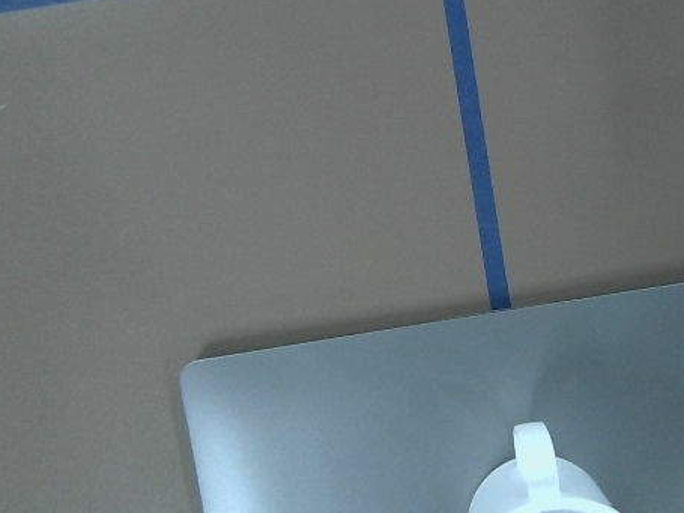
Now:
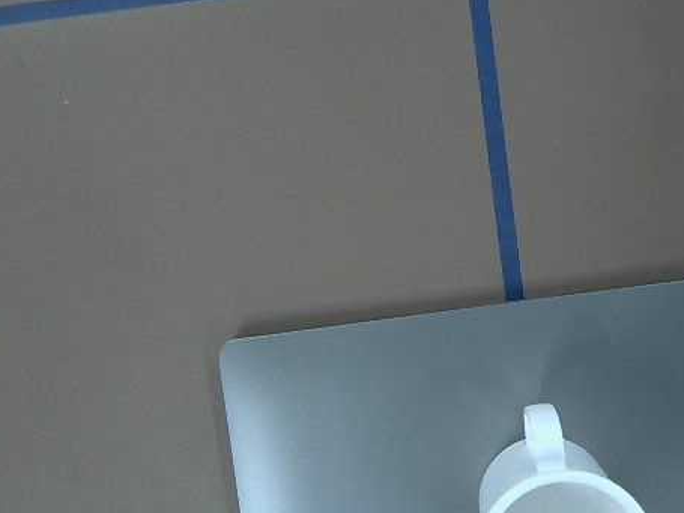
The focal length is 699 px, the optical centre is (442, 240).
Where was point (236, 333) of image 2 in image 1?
[199, 353]
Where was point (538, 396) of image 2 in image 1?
[529, 412]
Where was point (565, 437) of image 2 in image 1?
[559, 455]
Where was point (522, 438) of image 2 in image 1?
[512, 458]
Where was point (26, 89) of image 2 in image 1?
out of view
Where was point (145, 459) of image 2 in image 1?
[105, 492]
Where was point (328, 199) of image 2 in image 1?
[294, 205]
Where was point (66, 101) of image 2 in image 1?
[5, 107]
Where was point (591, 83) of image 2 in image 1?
[576, 71]
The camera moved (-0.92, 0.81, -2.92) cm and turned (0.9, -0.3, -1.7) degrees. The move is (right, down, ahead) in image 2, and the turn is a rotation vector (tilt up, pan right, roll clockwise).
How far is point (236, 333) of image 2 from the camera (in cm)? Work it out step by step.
Same point in image 1: (199, 353)
Lens distortion: small
Corrected for the turn = (199, 353) rotated by (-0.9, 0.3, 1.7) degrees = (199, 357)
Shift in x = 199 - 236 = -37 px
Pixels from centre = 199 - 442 = -243 px
Depth = (focal length · move right - pixels from centre · move ahead) / shift = (699 · (-0.92) - (-243) · (-2.92)) / (-37) = (-643.08 - 709.56) / (-37) = -1352.64 / (-37) = 36.6 cm
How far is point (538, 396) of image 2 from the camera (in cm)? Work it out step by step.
Same point in image 1: (529, 412)
Lens distortion: small
Corrected for the turn = (529, 412) rotated by (-0.9, 0.3, 1.7) degrees = (528, 426)
Shift in y = 426 - 396 = 30 px
Pixels from centre = 426 - 240 = 186 px
Depth = (focal length · move down - pixels from centre · move ahead) / shift = (699 · 0.81 - 186 · (-2.92)) / 30 = (566.19 - (-543.12)) / 30 = 1109.31 / 30 = 37.0 cm
